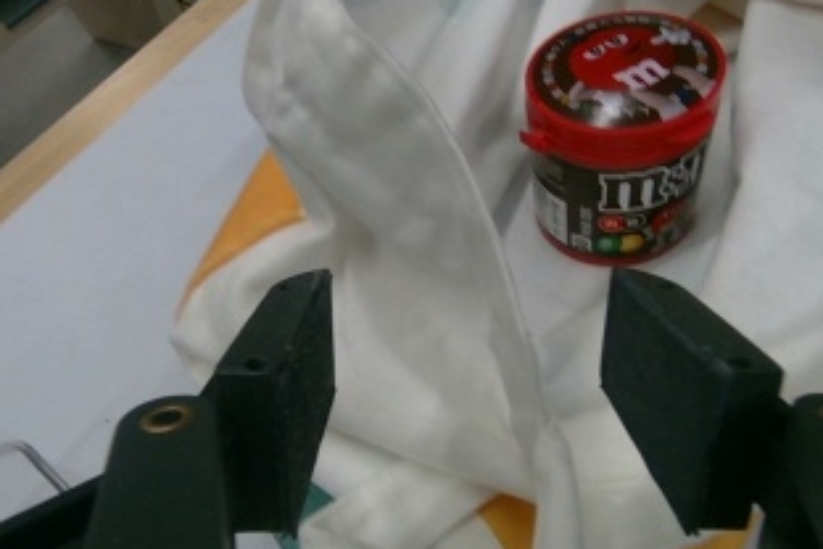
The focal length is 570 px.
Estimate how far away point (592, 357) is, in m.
0.192
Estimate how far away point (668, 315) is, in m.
0.084
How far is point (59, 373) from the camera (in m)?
0.268
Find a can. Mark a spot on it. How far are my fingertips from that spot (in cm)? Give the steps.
Where the fingertips would meet: at (461, 317), depth ~ 11.4 cm
Can: at (626, 75), depth ~ 18.4 cm
Ahead = object depth - fingertip depth = 18.4 - 11.4 = 7.0 cm
Right of the fingertips ~ 5.9 cm
Down from the fingertips ~ -7.3 cm
Distance = sqrt(ahead**2 + right**2 + down**2) = sqrt(7.0**2 + 5.9**2 + (-7.3)**2) = 11.7 cm
